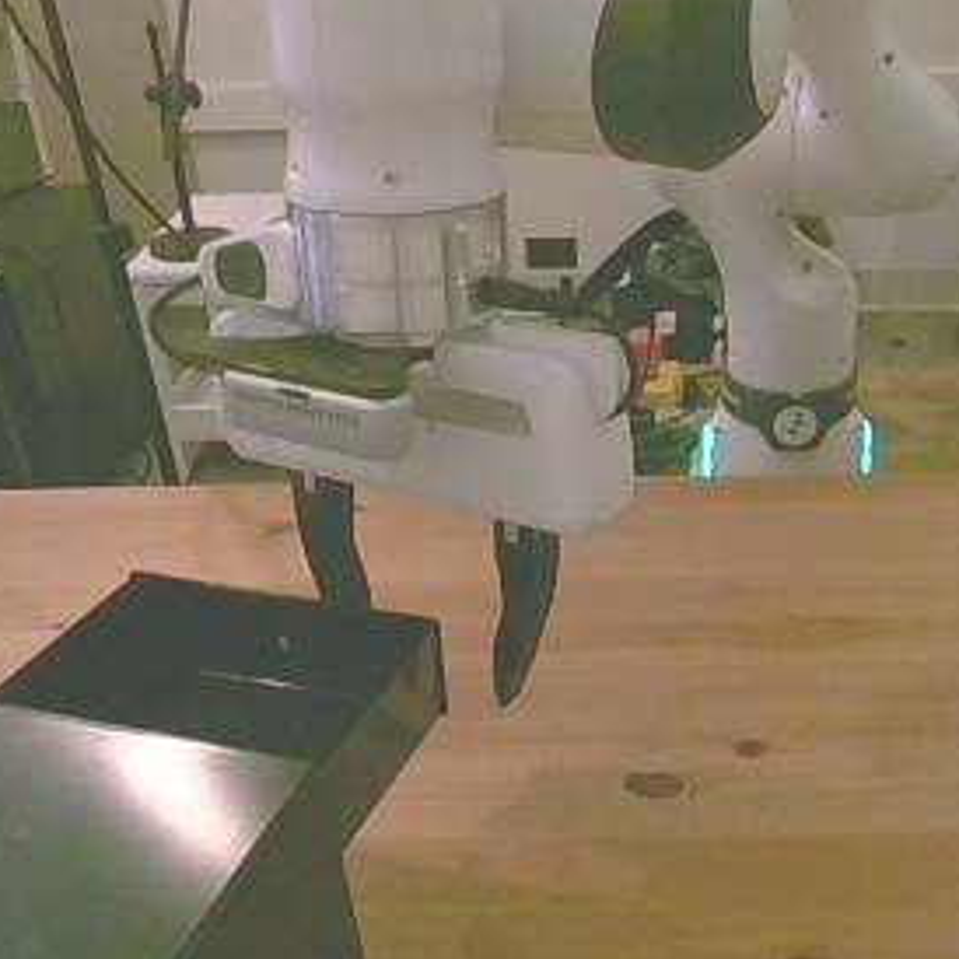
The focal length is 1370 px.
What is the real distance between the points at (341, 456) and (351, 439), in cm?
1.1
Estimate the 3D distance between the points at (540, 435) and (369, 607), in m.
0.164
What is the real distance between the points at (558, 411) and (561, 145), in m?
0.124
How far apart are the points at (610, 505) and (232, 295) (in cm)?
17.9
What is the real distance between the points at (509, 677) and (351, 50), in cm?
26.2
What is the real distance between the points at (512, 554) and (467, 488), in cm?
3.4
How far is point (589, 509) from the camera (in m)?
0.532
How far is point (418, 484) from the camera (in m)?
0.572
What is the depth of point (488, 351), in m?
0.527
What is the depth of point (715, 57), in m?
0.513
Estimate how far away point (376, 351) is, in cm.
53.9
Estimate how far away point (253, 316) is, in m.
0.569
